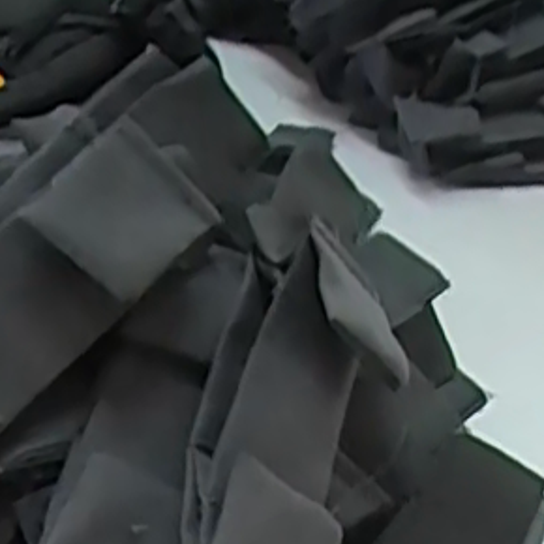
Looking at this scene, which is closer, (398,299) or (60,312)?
(60,312)

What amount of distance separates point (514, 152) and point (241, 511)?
0.441 m

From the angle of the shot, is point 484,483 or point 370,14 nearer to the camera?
point 484,483

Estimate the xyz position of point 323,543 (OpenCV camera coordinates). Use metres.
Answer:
(0.015, 0.078, 0.304)

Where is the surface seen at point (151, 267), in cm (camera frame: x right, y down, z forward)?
(-3.7, -0.1, 32.7)

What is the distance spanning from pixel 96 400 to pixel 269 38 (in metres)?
0.585

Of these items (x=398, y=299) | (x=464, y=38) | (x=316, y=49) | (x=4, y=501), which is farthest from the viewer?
(x=316, y=49)

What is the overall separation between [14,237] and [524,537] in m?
0.189

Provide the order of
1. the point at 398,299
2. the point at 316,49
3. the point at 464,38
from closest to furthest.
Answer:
the point at 398,299 → the point at 464,38 → the point at 316,49

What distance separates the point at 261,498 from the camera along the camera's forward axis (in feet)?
0.970

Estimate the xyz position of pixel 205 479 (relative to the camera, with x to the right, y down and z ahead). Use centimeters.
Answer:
(-1.9, 5.9, 30.2)

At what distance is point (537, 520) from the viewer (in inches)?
13.96

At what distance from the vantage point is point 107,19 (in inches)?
28.34

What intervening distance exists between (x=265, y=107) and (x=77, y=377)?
49.0cm

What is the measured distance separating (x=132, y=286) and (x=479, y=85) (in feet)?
1.346

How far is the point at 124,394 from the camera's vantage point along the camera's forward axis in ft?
1.119

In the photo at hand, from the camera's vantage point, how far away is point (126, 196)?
328 millimetres

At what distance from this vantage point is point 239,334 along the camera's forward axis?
1.121ft

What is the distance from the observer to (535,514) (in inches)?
13.99

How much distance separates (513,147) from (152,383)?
0.397 meters

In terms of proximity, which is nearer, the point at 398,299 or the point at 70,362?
the point at 70,362

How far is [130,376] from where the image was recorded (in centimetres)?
34.2

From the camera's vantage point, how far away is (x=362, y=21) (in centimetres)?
73.1
